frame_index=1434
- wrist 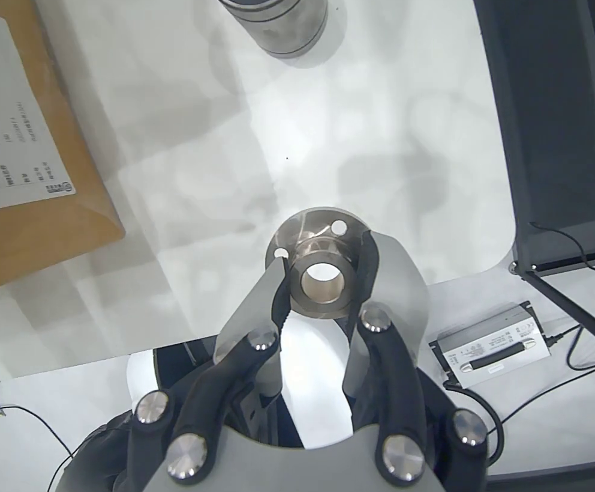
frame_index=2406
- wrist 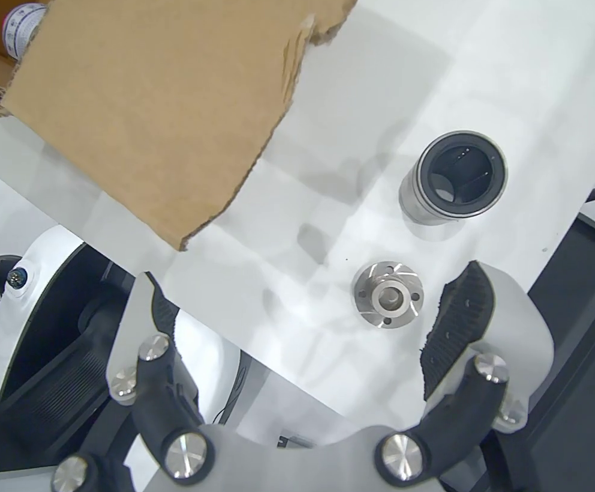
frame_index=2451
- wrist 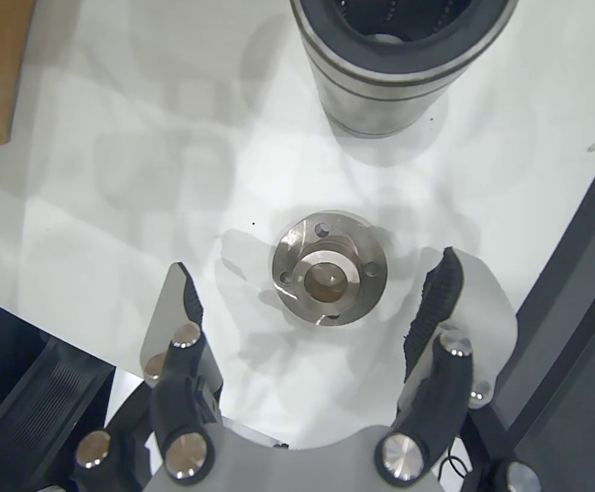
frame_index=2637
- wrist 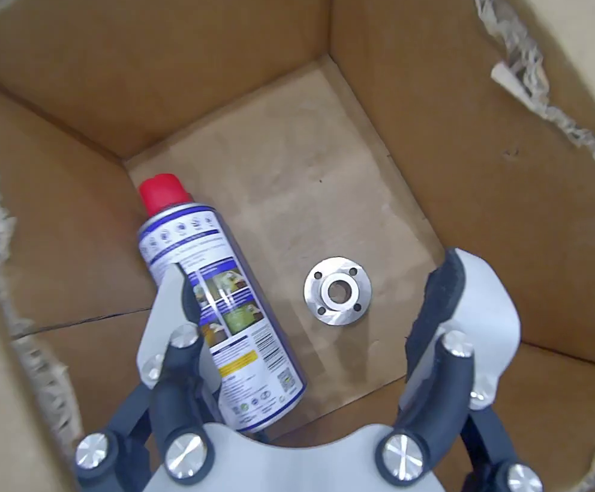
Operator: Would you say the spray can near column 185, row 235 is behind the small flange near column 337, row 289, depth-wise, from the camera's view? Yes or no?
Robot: no
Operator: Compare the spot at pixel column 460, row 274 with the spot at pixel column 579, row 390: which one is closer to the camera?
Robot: the spot at pixel column 460, row 274
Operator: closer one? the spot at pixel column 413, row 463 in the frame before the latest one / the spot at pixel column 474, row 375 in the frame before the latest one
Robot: the spot at pixel column 413, row 463 in the frame before the latest one
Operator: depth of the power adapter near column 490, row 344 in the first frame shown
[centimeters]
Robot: 71.9 cm
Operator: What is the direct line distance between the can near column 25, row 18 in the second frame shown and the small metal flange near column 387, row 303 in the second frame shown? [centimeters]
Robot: 38.6 cm
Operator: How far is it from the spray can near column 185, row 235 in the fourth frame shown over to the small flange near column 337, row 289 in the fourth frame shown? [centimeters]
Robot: 12.7 cm
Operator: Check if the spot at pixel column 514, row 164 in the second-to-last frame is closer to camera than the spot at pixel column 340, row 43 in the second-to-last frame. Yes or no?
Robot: no
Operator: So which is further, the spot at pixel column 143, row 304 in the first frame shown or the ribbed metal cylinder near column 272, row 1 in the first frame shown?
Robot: the spot at pixel column 143, row 304 in the first frame shown
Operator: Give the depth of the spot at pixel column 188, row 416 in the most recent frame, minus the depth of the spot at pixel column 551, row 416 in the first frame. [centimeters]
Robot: -71.7 cm
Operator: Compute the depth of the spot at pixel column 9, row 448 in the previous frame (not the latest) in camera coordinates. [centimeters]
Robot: 46.7 cm
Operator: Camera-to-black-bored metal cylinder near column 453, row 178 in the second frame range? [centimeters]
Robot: 21.9 cm
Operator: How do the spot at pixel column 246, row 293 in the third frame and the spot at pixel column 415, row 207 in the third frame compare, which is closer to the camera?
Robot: the spot at pixel column 415, row 207 in the third frame
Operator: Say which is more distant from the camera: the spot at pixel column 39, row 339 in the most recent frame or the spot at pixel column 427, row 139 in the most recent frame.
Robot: the spot at pixel column 427, row 139 in the most recent frame
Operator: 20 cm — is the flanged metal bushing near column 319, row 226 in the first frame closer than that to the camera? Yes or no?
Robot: yes
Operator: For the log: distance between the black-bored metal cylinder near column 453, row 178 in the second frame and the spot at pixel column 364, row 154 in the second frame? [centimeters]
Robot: 7.4 cm
